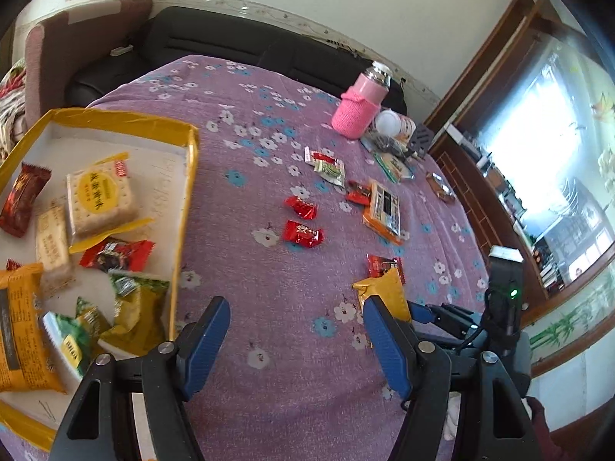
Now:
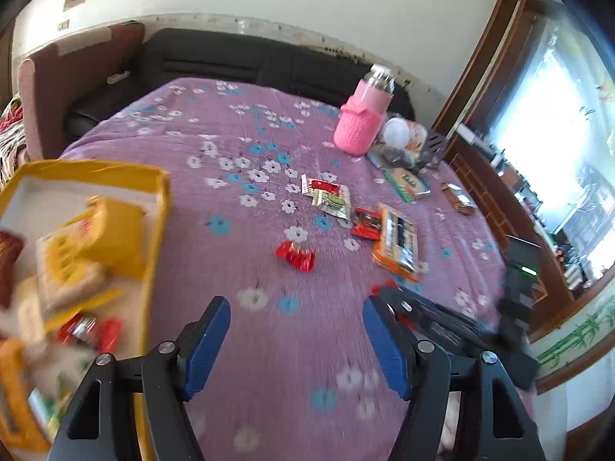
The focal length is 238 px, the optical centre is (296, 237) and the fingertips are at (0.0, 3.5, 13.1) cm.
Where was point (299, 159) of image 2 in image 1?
[302, 134]
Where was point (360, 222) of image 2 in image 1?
[353, 190]
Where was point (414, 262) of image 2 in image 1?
[398, 229]
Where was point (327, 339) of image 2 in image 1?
[326, 278]
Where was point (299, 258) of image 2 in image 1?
[304, 210]
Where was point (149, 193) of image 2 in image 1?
[177, 146]
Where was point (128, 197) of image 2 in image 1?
[155, 147]
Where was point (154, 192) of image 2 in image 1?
[184, 144]
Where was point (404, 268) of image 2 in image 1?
[389, 231]
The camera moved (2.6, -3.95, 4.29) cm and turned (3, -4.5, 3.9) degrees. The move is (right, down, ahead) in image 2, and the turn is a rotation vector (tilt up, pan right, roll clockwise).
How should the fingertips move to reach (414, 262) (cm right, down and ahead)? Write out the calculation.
Match in image 1: (398, 229)
Lens distortion: too large to triangulate
Depth by eye ≈ 27.5 cm
Right of the camera ≈ 15.0 cm
Down from the camera ≈ 3.2 cm
From the fingertips = (right, down, depth) - fingertips = (15.0, 3.2, 27.5) - (0.0, 3.5, 13.1) = (15.0, -0.3, 14.4) cm
Would closing now pinch that exact spot? no
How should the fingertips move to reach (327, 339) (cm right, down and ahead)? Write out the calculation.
Match in image 1: (326, 278)
Lens distortion: too large to triangulate
Depth by eye ≈ 19.7 cm
Right of the camera ≈ 2.8 cm
Down from the camera ≈ 9.1 cm
From the fingertips = (right, down, depth) - fingertips = (2.8, 9.1, 19.7) - (0.0, 3.5, 13.1) = (2.8, 5.6, 6.6) cm
Would closing now pinch that exact spot? no
